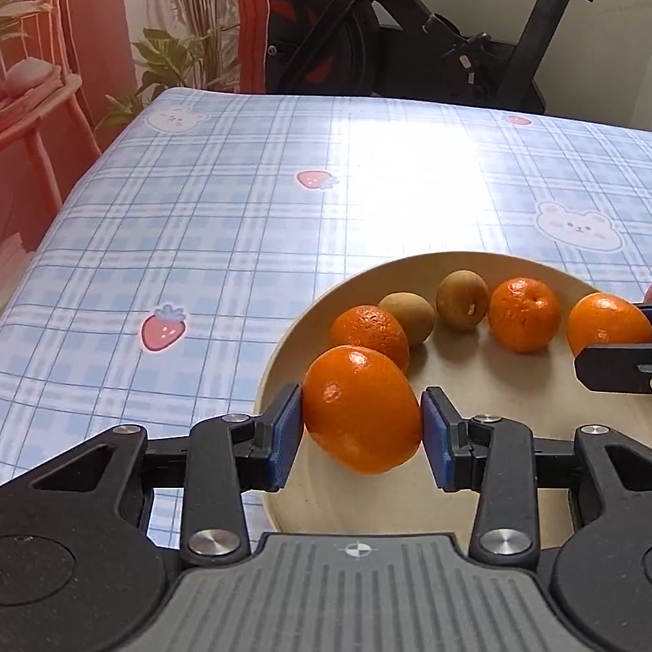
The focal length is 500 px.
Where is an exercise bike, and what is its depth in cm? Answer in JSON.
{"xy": [327, 44], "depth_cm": 108.2}
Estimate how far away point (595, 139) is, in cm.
42.8
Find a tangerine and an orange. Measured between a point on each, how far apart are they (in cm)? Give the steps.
Tangerine: pixel (371, 327), depth ≈ 20.2 cm
Orange: pixel (360, 405), depth ≈ 13.2 cm
Offset in the image plane ≈ 1.5 cm
Depth offset = 20.2 - 13.2 = 7.0 cm
Distance = sqrt(offset in the image plane^2 + depth offset^2) = sqrt(1.5^2 + 7.0^2) = 7.2 cm
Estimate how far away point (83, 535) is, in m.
0.056
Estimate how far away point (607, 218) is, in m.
0.333
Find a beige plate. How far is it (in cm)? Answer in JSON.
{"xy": [536, 390], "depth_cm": 22.1}
